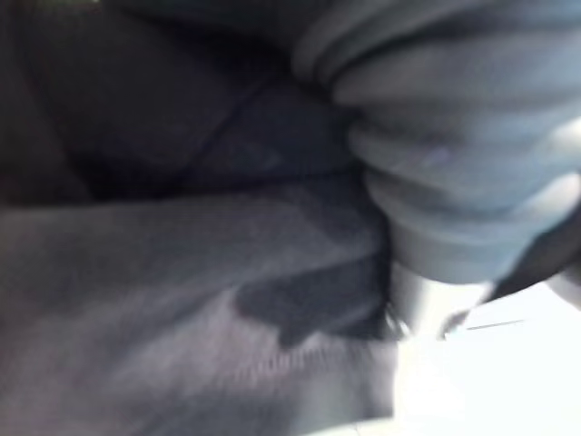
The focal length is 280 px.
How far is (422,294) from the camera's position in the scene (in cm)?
9.1

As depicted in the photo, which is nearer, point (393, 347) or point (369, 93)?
point (369, 93)

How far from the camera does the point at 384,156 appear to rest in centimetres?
8.1

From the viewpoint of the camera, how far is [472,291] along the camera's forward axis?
3.38 inches

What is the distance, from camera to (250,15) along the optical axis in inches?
3.53

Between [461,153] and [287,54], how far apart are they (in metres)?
0.048

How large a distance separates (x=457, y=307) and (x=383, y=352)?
31mm

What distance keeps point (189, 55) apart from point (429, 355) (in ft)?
0.465

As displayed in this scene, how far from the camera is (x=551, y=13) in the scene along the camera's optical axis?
6.0 cm

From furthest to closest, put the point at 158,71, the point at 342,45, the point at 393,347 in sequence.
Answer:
the point at 393,347, the point at 158,71, the point at 342,45

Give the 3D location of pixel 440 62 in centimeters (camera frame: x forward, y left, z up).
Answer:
(5.6, -2.8, 3.4)

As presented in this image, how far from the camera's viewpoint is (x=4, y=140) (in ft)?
0.293

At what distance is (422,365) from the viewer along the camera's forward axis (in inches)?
4.68

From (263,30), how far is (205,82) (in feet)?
0.074

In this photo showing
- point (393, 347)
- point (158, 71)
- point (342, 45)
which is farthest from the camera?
point (393, 347)

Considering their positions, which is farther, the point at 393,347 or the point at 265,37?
the point at 393,347

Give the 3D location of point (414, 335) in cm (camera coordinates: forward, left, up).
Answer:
(10.4, -4.3, -3.7)

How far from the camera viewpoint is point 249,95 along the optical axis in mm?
98

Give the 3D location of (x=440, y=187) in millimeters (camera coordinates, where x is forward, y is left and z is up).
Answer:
(79, -40, 13)

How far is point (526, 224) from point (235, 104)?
0.288ft

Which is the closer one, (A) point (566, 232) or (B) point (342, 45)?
(B) point (342, 45)

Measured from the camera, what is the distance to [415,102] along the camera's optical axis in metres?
0.069

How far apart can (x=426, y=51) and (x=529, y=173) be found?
49mm
